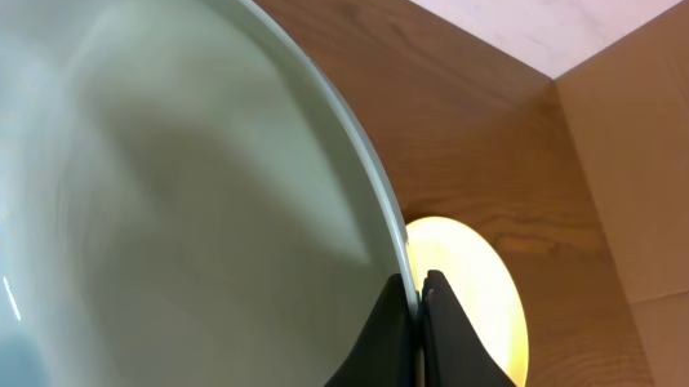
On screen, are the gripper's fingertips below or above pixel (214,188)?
below

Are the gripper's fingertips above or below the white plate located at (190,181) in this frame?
below

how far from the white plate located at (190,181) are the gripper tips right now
3.1 inches

